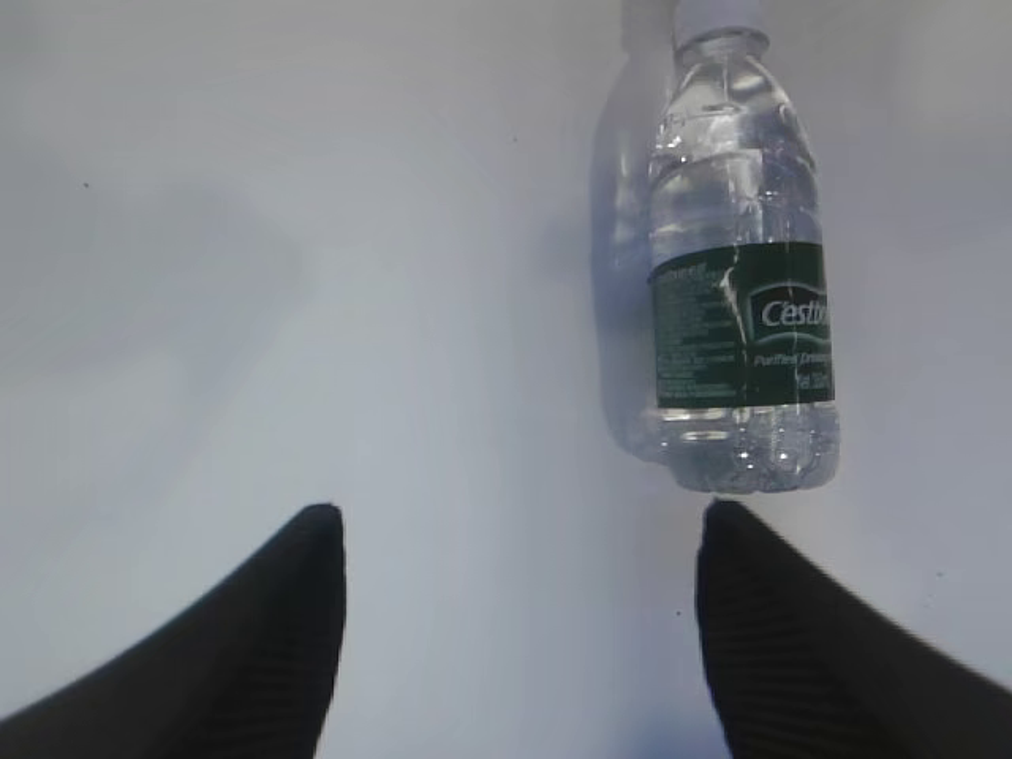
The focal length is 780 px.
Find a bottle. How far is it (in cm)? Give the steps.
Position in the image: (747, 410)
Edge pixels: (651, 251), (821, 240)
Size in the image = sqrt((821 - 651)^2 + (251 - 240)^2) = 170 px
Real size ≈ 5.7 cm
Depth = focal length * real size / size in the image = 780 * 5.7 / 170 = 26.2 cm
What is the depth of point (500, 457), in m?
0.31
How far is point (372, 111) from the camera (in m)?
0.31
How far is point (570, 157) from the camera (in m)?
0.31
